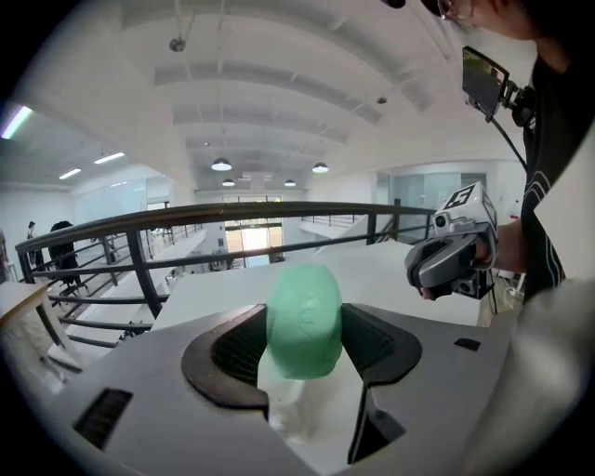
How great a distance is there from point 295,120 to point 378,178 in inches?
155.83

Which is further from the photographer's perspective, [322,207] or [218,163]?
[218,163]

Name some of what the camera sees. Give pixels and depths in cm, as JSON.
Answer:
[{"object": "black railing", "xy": [186, 218], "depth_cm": 47.8}]

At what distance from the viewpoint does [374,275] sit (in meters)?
0.481

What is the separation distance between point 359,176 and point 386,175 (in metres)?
1.352

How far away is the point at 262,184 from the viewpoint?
21.095 feet

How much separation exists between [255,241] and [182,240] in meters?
4.315

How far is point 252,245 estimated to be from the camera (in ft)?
26.322

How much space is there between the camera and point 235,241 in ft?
25.290

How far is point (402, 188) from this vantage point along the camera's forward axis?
4.807m

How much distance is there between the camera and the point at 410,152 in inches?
114.12

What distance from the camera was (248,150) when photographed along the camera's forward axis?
4.981 metres

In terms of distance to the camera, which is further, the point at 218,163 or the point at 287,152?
the point at 287,152

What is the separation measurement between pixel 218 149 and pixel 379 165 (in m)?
5.845

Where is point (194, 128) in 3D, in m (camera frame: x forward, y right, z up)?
(3.086, -3.262, 3.342)

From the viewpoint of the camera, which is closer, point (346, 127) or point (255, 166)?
point (346, 127)

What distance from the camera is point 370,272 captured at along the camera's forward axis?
1.660 feet

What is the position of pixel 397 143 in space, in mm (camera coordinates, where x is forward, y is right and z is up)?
(3134, 2791, 2684)
